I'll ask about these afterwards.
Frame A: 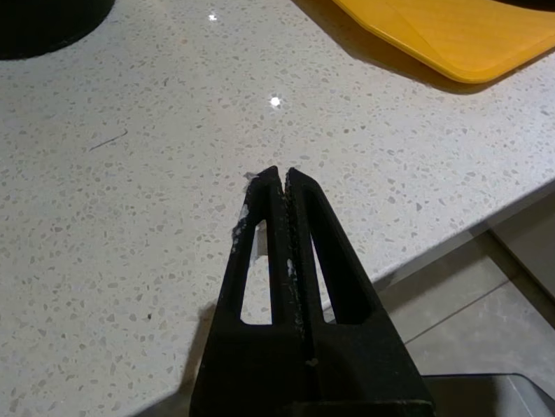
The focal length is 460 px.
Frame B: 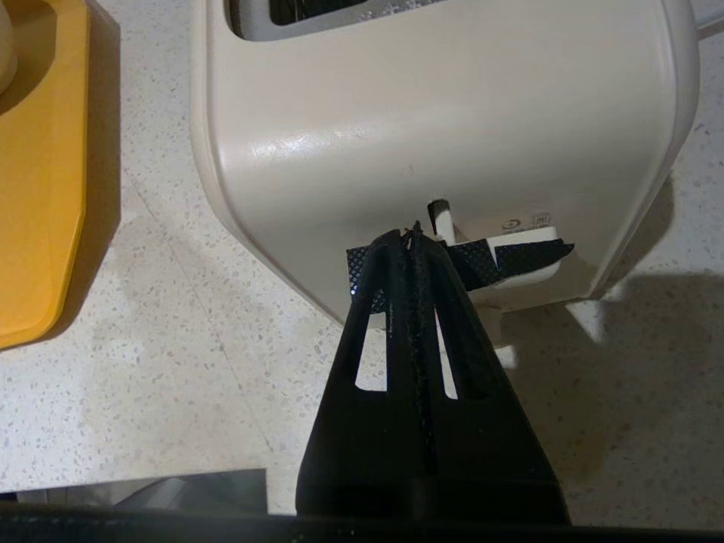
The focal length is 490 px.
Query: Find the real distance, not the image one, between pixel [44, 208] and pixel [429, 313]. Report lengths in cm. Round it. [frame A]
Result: 104 centimeters.
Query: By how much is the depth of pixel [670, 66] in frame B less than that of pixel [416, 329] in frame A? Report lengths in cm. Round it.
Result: 101 centimeters.
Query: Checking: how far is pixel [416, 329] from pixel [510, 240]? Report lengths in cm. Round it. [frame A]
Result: 30 centimeters.
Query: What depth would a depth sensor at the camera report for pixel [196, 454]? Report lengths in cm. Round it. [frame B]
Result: 28 centimeters.
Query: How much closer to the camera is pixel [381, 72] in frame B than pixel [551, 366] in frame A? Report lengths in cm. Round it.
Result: 96 centimeters.
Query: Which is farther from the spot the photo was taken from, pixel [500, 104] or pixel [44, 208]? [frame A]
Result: Pixel [500, 104].
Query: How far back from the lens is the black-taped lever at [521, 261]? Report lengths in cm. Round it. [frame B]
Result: 13 centimeters.
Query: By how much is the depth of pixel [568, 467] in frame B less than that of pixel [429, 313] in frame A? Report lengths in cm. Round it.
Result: 89 centimeters.
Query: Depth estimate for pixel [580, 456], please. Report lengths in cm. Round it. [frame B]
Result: 23 centimeters.
